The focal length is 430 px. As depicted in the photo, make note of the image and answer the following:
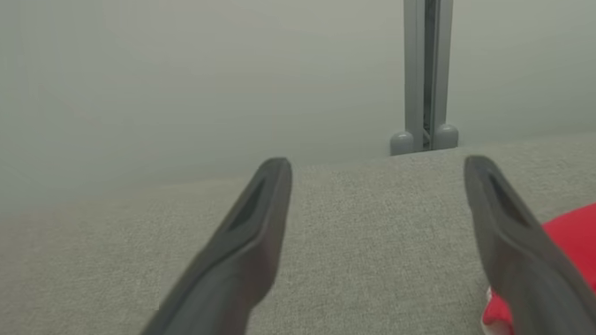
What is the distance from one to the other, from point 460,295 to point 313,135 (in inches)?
18.50

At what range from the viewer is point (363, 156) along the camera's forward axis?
2.342 ft

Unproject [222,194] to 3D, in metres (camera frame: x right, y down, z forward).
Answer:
(-0.063, 0.024, 0.402)

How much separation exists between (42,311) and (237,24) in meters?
0.420

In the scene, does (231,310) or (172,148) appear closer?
(231,310)

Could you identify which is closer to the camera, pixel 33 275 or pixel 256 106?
pixel 33 275

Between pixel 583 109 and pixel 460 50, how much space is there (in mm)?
255

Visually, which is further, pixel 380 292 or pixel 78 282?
pixel 78 282

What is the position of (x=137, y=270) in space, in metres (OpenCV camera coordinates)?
(-0.105, 0.068, 0.320)

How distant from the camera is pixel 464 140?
70.4 centimetres

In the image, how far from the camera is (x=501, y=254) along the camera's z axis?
0.252 ft

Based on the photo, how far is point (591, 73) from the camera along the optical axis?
0.623 m

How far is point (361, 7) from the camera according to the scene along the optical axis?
0.586 m

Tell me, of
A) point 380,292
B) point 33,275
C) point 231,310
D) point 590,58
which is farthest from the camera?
point 590,58

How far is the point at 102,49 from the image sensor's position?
0.630 m

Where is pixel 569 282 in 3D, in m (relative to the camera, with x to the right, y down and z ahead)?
(0.044, 0.019, 0.065)

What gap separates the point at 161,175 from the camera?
0.735 m

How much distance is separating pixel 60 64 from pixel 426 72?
513 mm

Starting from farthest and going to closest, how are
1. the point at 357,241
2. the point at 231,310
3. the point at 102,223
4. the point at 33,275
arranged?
the point at 102,223 → the point at 33,275 → the point at 357,241 → the point at 231,310

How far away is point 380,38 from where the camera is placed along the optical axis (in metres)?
0.608

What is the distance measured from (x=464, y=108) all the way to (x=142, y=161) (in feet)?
1.685

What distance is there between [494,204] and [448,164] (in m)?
0.315

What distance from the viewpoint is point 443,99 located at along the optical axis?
2.184 ft
